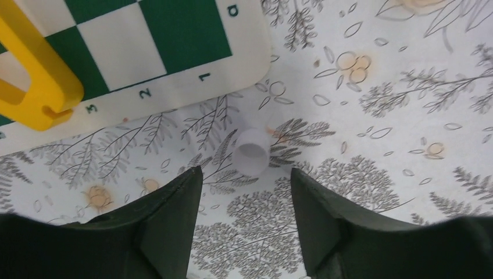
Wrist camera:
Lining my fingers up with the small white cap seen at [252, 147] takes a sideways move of 5 mm right.
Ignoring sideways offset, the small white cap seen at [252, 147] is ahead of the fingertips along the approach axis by 10 mm.
